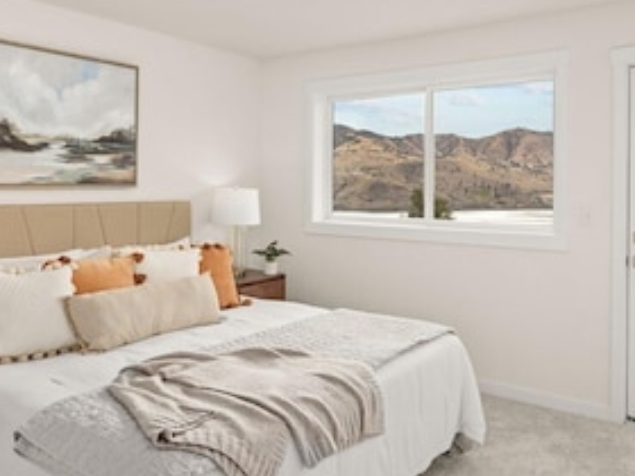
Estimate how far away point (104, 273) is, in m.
3.004
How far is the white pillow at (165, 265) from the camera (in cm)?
328.9
